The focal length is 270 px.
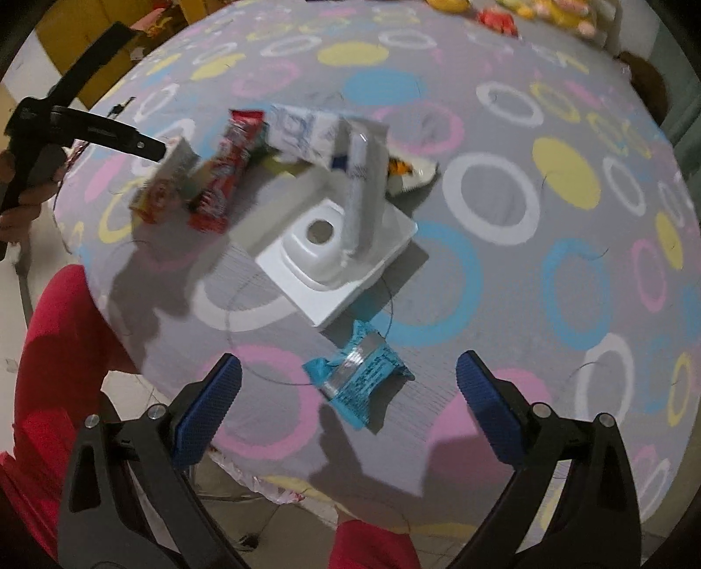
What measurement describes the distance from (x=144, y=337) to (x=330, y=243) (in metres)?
0.192

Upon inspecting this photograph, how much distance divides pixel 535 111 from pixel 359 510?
1.622ft

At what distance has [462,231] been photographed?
8.06 inches

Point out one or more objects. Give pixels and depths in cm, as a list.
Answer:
- crumpled blue wrapper (358, 376): 15.1 cm
- red wrapper (223, 175): 20.2 cm
- blue-and-white carton (307, 131): 17.2 cm
- white tray (338, 263): 17.6 cm
- grey packet (362, 192): 15.6 cm
- orange-and-white wrapper (406, 170): 20.7 cm

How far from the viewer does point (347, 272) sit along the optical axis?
0.569ft

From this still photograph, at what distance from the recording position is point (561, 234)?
0.199m

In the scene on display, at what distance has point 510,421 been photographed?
0.222 ft

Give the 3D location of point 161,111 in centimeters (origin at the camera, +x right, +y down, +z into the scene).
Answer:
(-32.6, -29.4, 30.8)

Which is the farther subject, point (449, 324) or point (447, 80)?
point (447, 80)

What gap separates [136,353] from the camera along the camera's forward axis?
0.187 m

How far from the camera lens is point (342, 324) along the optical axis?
0.605ft

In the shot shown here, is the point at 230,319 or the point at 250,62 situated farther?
the point at 250,62

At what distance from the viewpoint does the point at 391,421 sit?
16.2cm

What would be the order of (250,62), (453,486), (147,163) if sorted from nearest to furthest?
1. (453,486)
2. (147,163)
3. (250,62)

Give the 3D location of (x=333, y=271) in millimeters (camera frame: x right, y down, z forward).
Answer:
(-11, -6, 176)

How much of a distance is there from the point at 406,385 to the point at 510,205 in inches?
7.21

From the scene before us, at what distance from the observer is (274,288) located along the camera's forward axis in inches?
7.67

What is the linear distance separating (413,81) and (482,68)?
0.158 m
